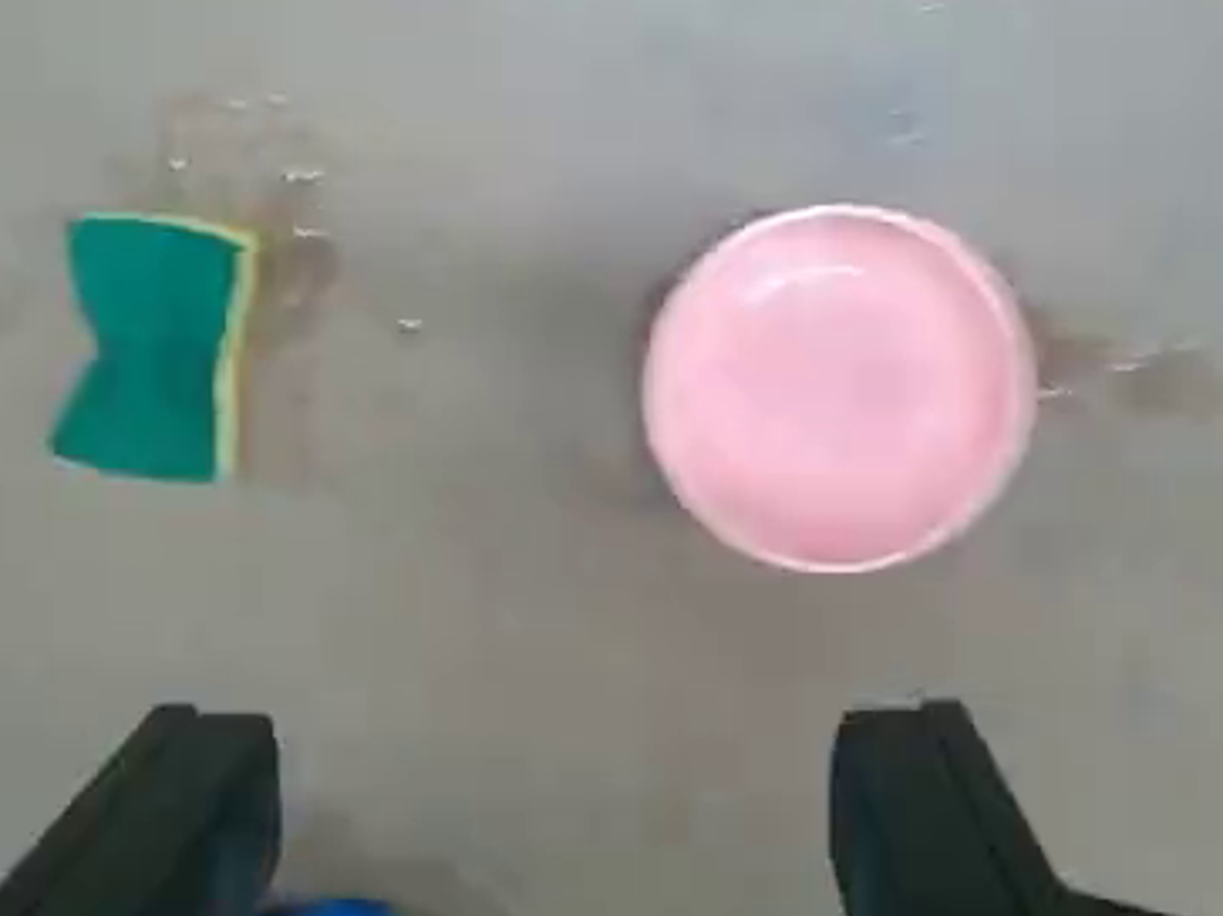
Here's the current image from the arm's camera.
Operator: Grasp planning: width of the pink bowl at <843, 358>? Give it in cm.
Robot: 14.4
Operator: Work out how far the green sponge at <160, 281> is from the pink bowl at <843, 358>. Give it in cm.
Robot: 26.4
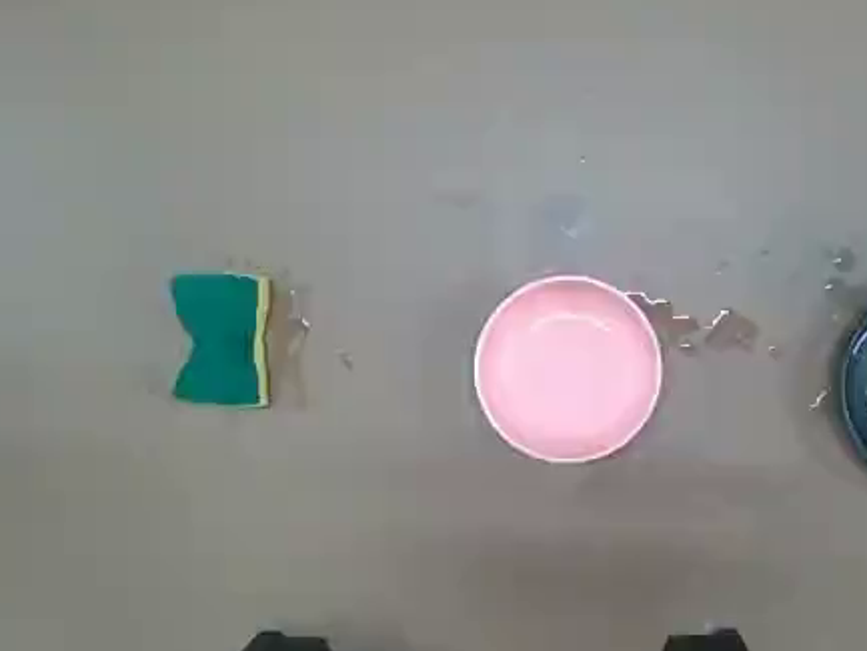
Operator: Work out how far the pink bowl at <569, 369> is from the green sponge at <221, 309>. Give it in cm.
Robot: 27.1
